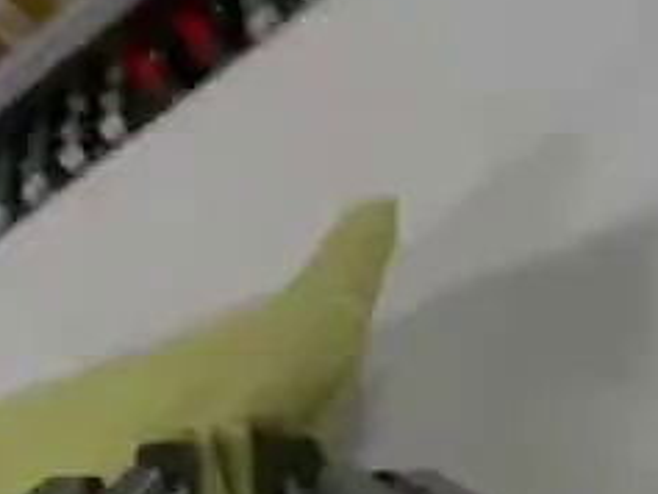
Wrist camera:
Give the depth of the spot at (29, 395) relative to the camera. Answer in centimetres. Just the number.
39.9
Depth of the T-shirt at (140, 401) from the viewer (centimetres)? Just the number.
34.9
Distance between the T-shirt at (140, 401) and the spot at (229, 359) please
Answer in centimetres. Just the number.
4.4
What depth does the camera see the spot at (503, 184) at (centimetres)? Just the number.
32.1
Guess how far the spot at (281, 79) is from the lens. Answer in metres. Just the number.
0.458
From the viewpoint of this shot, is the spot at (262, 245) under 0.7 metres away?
Yes.
